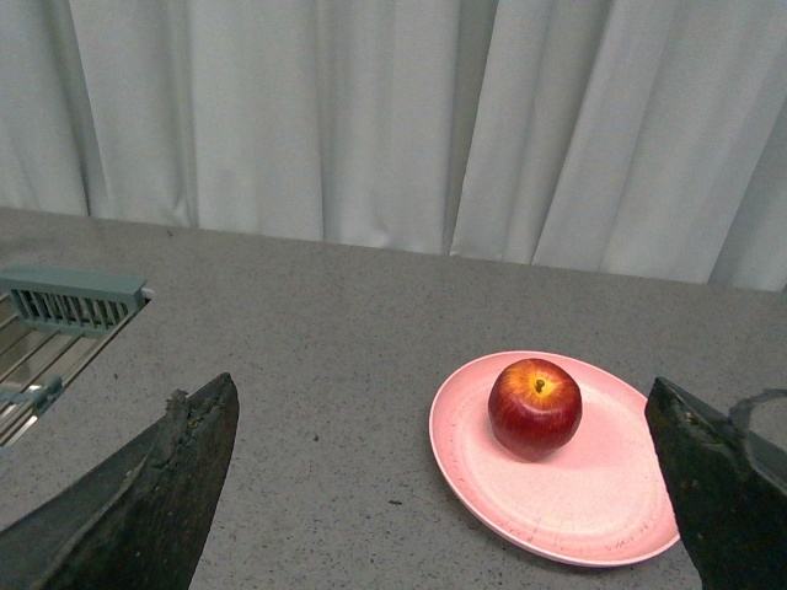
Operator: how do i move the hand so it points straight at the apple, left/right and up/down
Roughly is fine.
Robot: Right 108 mm and down 205 mm.
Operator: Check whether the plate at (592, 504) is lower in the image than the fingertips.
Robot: Yes.
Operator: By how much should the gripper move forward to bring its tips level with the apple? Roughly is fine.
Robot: About 235 mm.
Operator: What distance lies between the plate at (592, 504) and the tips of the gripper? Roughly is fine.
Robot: About 368 mm.
